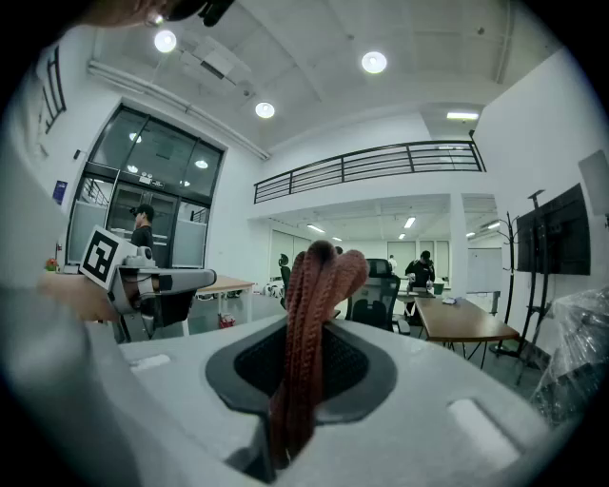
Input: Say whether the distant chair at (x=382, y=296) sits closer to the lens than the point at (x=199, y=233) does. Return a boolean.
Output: True
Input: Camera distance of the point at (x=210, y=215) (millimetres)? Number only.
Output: 3492
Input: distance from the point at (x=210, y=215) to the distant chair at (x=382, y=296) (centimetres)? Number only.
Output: 425.5
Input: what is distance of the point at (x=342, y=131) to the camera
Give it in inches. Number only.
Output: 128.9
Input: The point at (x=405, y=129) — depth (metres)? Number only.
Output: 2.451
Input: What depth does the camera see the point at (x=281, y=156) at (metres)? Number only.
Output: 4.226
